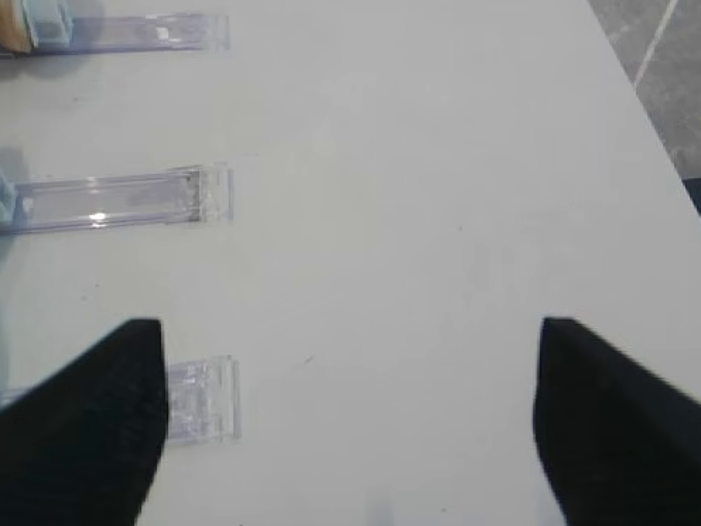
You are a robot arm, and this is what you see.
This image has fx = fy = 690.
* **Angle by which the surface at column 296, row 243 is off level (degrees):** 0°
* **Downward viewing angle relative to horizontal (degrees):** 57°
